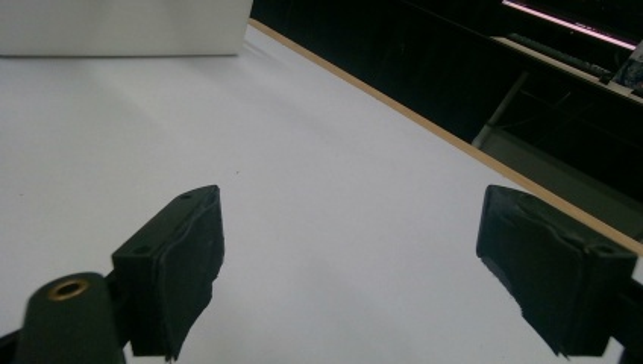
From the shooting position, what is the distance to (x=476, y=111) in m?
1.688

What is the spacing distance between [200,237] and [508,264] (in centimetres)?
7.9

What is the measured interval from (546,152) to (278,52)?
1523 millimetres

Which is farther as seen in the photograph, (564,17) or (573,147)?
(573,147)

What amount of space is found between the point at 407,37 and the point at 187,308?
1592mm

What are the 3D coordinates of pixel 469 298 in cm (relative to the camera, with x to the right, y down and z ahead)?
(10.3, 8.1, 22.8)

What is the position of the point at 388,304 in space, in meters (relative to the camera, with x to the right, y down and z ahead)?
(0.042, 0.075, 0.202)

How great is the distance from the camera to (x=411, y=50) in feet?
5.099

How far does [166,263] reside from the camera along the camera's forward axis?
6.4cm

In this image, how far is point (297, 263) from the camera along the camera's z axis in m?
0.205

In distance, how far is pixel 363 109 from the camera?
1.435 ft

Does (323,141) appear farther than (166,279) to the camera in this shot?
Yes

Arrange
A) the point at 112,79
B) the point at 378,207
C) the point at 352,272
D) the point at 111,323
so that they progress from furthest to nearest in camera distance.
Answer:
the point at 112,79, the point at 378,207, the point at 352,272, the point at 111,323

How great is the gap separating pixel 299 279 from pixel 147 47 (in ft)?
1.011

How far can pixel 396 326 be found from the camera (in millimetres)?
191

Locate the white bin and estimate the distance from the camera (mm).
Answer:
(122, 25), 319 mm

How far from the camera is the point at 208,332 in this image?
15.6 cm

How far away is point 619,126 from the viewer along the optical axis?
54.59 inches
